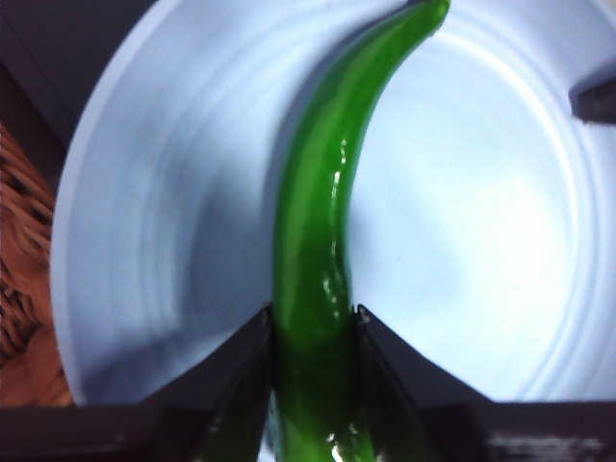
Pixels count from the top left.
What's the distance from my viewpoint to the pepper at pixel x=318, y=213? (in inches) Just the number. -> 4.6
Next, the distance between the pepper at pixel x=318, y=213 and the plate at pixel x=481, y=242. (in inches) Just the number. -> 3.4
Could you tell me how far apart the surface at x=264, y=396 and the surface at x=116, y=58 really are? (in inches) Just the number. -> 3.7
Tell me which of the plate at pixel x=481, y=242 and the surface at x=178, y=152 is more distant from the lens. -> plate at pixel x=481, y=242
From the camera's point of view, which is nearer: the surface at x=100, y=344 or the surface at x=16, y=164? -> surface at x=100, y=344
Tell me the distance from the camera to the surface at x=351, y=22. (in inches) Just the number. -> 5.5
